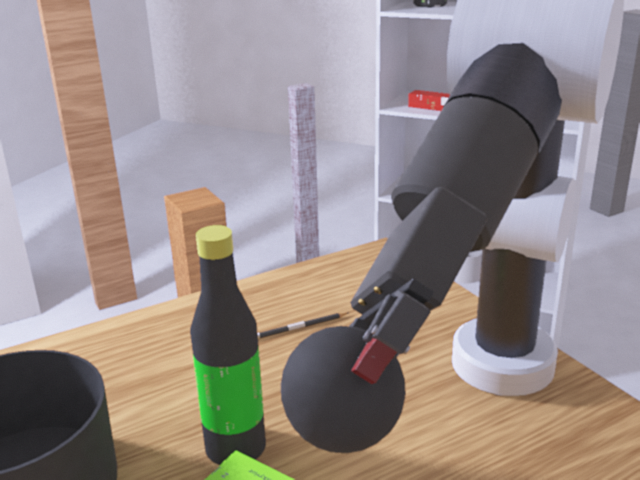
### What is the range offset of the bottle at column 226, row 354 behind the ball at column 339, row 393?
270 mm

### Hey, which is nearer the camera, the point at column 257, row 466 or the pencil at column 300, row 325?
the point at column 257, row 466

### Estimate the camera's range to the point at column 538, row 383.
755 mm

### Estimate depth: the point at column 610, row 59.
453 mm

